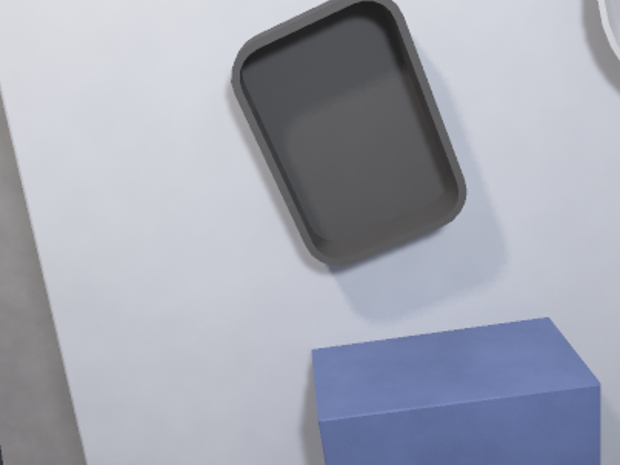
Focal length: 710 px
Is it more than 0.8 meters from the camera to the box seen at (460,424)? no
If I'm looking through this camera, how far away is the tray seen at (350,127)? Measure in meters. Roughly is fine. 0.40 meters
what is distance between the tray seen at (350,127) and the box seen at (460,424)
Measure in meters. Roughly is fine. 0.17 meters
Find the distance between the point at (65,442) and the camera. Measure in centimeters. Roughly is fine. 130 centimeters
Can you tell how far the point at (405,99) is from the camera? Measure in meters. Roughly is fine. 0.40 meters
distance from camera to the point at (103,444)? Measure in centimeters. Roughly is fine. 47 centimeters
